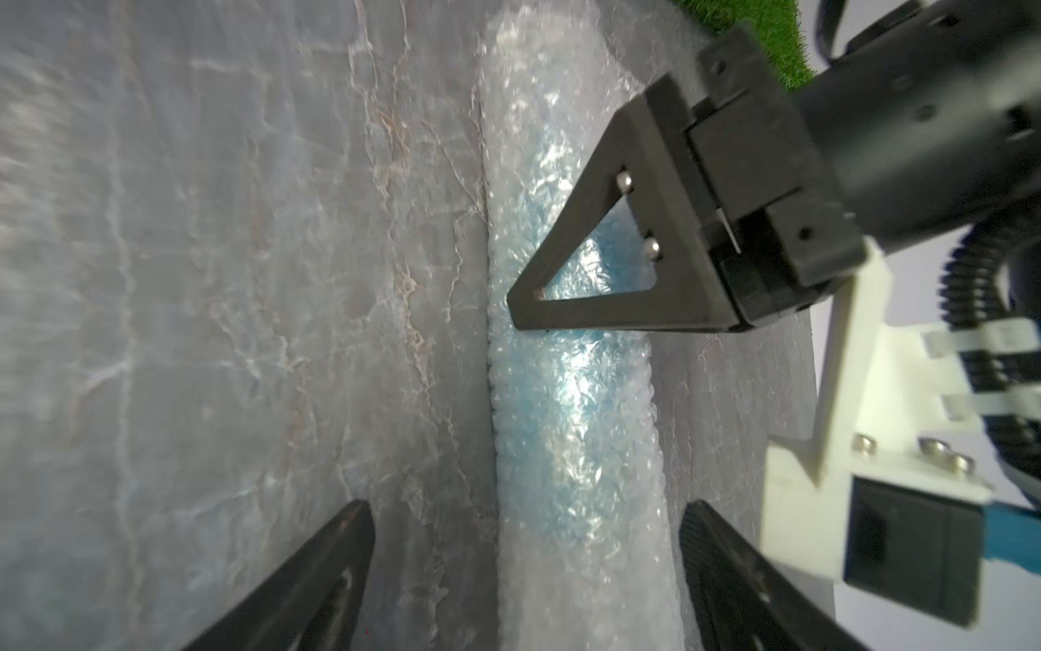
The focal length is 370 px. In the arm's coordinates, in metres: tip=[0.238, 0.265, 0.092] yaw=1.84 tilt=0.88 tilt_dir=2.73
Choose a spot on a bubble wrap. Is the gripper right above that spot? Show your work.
Bubble wrap: pixel (587, 570)
Spot straight below the gripper: (412, 473)
Error right in the picture ≈ 0.051 m
Error up in the picture ≈ -0.031 m
Picture right, in the arm's axes = (cos(yaw), sin(yaw)) = (cos(1.84), sin(1.84)) = (-0.266, 0.964)
Picture up, in the arm's axes = (-sin(yaw), cos(yaw)) = (-0.964, -0.266)
Move = error right × picture right + error up × picture up = 0.051 × (-0.266, 0.964) + (-0.031) × (-0.964, -0.266) = (0.016, 0.057) m
New position = tip + move = (0.238, 0.265) + (0.016, 0.057) = (0.254, 0.322) m
Distance to move = √(0.016² + 0.057²) = 0.059 m
Lined up (within 0.02 m)? 0.059 ≥ 0.02, so no
